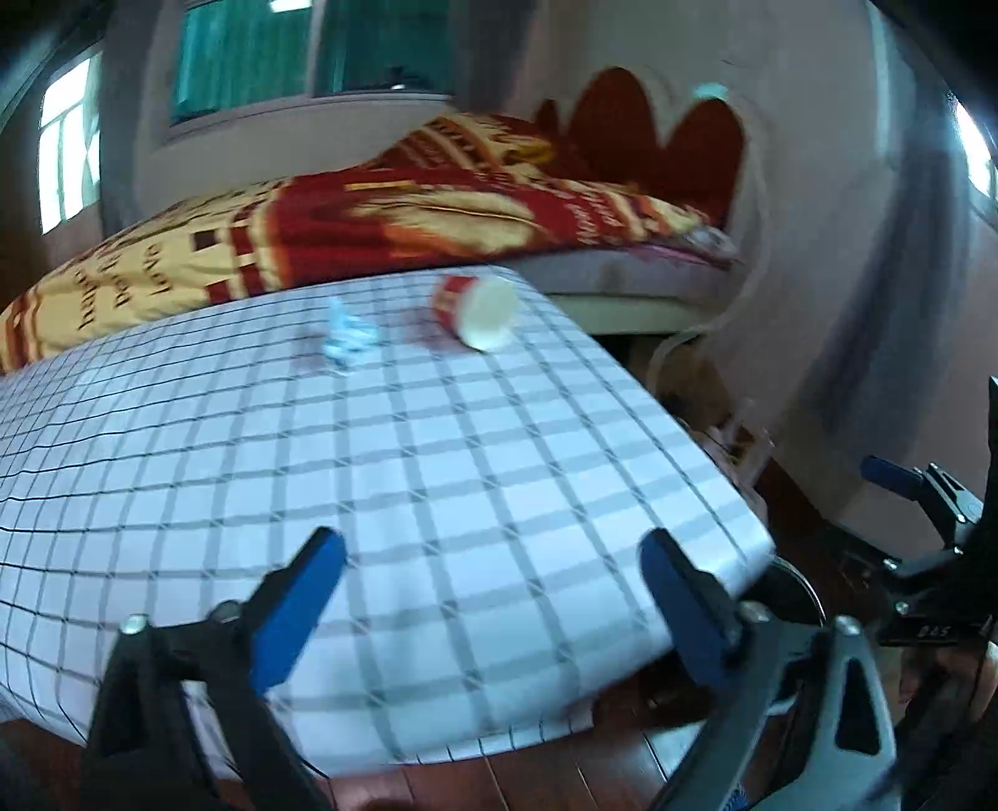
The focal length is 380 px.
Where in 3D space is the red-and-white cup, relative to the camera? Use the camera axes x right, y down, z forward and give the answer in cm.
(-1.0, -10.6, 33.4)
